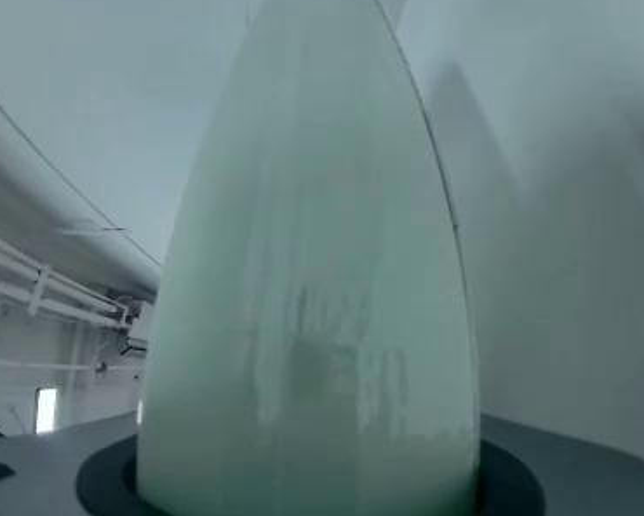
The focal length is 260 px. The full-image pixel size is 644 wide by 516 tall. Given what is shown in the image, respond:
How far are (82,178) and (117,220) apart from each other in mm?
419

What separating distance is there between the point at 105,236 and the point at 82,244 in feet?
1.518

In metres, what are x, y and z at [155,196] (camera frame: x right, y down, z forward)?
(-0.808, -0.308, 1.124)

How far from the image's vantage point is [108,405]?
2.402m

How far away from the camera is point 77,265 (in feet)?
6.702

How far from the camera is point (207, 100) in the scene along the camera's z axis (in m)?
0.673

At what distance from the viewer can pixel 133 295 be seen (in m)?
2.951

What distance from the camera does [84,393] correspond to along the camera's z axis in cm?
209.3

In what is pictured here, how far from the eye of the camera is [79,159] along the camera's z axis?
33.06 inches

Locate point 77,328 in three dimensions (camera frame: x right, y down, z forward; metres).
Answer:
(-2.615, 0.756, 2.094)

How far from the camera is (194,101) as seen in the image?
0.676 meters

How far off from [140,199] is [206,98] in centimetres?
77.2

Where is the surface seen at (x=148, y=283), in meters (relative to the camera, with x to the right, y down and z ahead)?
(-2.041, 0.294, 2.715)

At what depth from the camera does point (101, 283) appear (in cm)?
247.0

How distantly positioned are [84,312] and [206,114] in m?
2.144

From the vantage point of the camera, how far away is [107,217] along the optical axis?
1.297 meters
